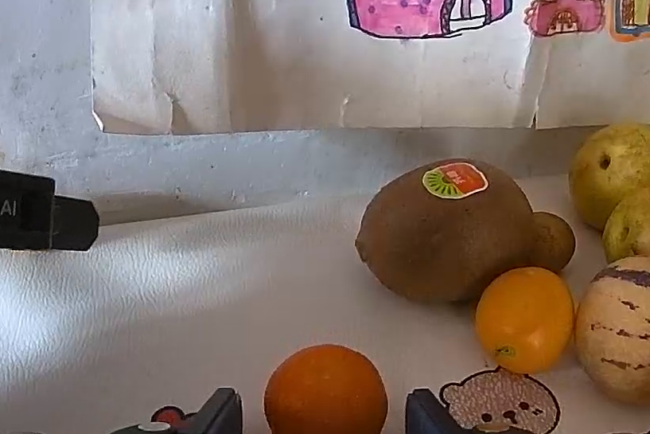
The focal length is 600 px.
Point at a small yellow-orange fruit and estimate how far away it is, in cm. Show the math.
Position in the image: (526, 318)
Edge pixels: (521, 374), (527, 267)
Span in the image = √((527 - 521)² + (374 - 267)²) = 107 px
True span ≈ 3.4 cm
Distance from the camera = focal length × true span / span in the image = 600 × 3.4 / 107 = 19.1 cm
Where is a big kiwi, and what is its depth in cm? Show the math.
Position in the image: (445, 237)
Edge pixels: (375, 277), (518, 185)
Span in the image = √((518 - 375)² + (277 - 185)²) = 170 px
True span ≈ 5.9 cm
Distance from the camera = focal length × true span / span in the image = 600 × 5.9 / 170 = 20.8 cm
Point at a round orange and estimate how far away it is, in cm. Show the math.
Position in the image: (325, 404)
Edge pixels: (269, 426), (385, 388)
Span in the image = √((385 - 269)² + (426 - 388)²) = 122 px
True span ≈ 3.2 cm
Distance from the camera = focal length × true span / span in the image = 600 × 3.2 / 122 = 15.7 cm
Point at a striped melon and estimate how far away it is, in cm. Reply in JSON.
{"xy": [644, 327], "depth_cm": 15.6}
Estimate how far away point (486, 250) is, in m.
0.190
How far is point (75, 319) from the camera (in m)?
0.200
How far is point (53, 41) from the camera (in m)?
0.202
